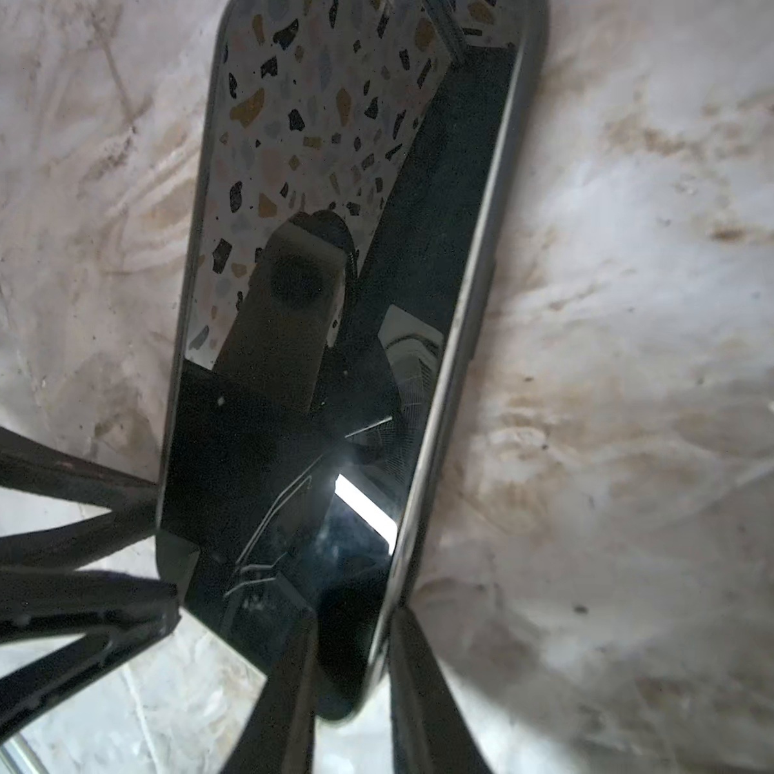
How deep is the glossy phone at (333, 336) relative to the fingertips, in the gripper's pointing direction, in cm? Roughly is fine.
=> ~3cm
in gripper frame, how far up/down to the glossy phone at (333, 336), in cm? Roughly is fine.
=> 5cm up
